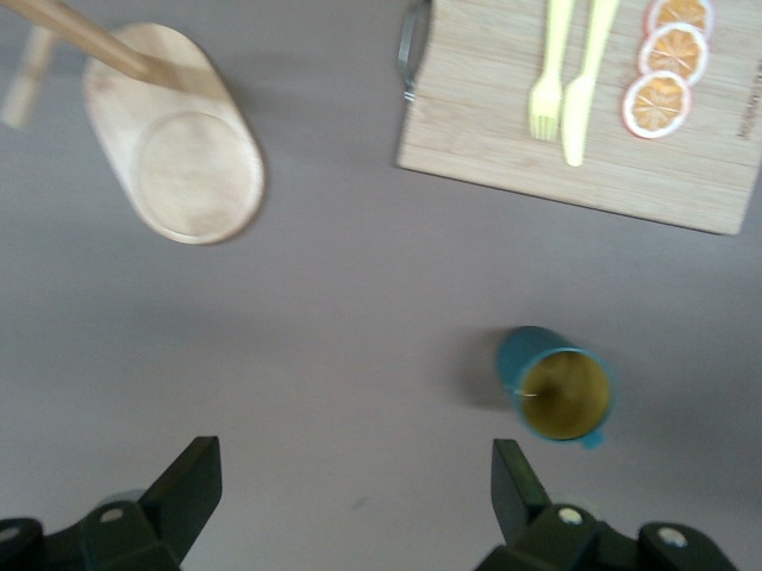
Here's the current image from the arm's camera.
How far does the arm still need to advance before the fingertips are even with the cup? 29.1 centimetres
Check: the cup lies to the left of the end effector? no
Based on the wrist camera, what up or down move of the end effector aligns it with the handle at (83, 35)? up: 24.4 centimetres
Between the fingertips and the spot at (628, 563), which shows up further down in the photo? the spot at (628, 563)
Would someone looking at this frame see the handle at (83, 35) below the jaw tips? no
